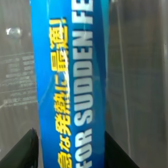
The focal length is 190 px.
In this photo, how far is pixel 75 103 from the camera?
6.2 cm

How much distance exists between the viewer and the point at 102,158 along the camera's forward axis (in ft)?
0.23

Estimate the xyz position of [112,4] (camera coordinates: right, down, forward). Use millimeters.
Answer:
(23, -66, 159)

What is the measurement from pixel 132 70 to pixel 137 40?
0.03 meters

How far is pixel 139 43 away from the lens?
17.0 centimetres

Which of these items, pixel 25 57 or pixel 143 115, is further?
pixel 143 115

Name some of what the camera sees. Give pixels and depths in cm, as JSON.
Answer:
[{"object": "packet", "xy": [68, 69], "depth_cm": 6.0}]

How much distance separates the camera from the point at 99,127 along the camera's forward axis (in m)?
0.07

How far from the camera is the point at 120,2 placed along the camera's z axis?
16.0 centimetres

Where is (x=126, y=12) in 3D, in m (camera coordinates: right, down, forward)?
(0.035, -0.061, 0.162)

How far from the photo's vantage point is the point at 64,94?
0.06m

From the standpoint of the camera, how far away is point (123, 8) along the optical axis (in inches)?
6.34

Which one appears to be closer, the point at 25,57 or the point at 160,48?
the point at 25,57

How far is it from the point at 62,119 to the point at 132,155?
149 mm

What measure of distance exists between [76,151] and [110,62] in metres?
0.11

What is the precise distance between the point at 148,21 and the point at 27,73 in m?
0.11

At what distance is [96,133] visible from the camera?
0.222 ft

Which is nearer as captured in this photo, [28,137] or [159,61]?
[28,137]
